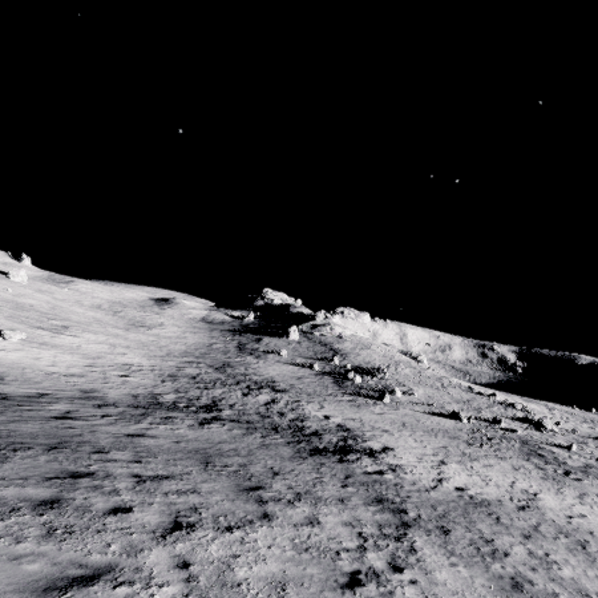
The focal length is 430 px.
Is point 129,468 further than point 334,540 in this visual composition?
Yes

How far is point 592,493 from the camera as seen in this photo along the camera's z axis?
2193 centimetres

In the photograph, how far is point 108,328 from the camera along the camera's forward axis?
59.0m

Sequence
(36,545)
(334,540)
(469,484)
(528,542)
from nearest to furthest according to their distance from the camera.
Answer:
(36,545) < (334,540) < (528,542) < (469,484)

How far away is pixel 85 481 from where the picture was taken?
26.3ft

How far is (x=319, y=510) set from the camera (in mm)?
9817

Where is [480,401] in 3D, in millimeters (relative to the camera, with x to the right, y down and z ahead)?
(24816, 14754, 59990)

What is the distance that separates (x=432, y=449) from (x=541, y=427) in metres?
32.8

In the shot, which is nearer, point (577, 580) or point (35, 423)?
point (577, 580)

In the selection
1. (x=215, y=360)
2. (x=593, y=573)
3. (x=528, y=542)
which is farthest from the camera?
(x=215, y=360)

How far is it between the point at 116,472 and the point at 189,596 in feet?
16.7

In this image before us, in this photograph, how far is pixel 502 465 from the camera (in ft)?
81.0

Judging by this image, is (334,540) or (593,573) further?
(593,573)

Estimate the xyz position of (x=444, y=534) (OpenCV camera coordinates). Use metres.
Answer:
(3.61, 5.97, 10.47)

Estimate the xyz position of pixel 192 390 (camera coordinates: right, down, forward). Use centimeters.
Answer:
(-804, 699, 3062)

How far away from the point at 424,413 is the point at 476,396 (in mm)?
26408

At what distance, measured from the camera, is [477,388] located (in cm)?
7461

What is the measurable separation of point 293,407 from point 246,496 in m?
22.2

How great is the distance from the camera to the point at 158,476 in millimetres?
9546

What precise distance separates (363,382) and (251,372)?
58.4ft

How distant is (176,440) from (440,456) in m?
15.8

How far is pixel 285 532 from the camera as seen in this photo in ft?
25.9

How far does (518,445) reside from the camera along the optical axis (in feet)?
111
